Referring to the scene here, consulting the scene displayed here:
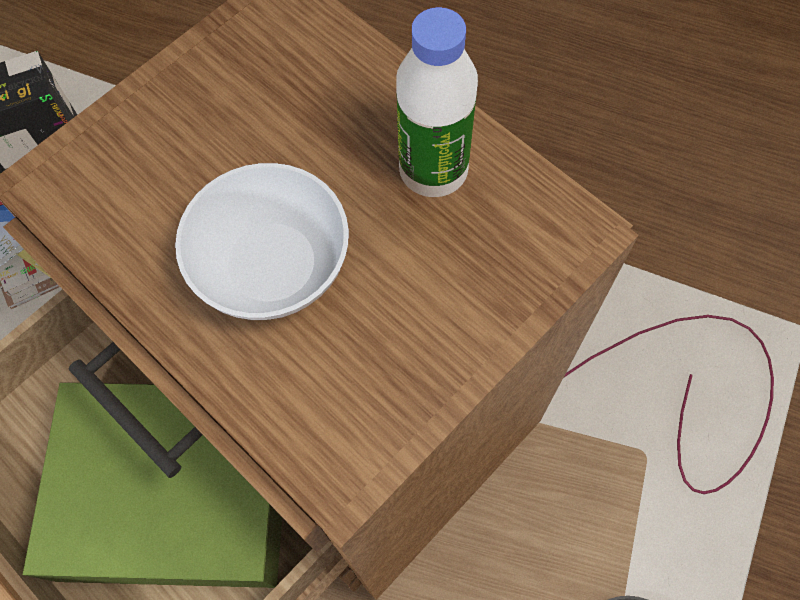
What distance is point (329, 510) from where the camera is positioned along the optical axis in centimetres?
50.5

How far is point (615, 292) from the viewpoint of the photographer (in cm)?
108.8

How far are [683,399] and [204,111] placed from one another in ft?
2.264

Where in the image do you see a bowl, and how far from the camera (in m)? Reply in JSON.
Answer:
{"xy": [262, 241], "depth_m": 0.572}

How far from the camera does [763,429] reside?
1.011 meters

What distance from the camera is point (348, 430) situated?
0.524m

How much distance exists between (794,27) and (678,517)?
5.362 ft

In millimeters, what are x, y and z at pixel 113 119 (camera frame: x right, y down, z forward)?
(-210, -132, 618)

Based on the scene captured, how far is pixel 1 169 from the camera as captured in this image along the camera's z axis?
3.292 ft

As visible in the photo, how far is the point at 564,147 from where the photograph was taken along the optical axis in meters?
2.003

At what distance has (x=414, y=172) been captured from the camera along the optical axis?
565 mm

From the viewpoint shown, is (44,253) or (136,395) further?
(136,395)

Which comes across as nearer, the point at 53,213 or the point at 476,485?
the point at 53,213

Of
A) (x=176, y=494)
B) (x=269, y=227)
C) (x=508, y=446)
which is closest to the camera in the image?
(x=269, y=227)

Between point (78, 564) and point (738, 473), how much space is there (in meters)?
0.736

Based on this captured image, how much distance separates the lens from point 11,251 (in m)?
1.069

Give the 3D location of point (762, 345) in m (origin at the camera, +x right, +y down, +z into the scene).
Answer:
(0.453, 0.057, 1.053)

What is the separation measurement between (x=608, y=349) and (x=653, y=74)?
49.34 inches
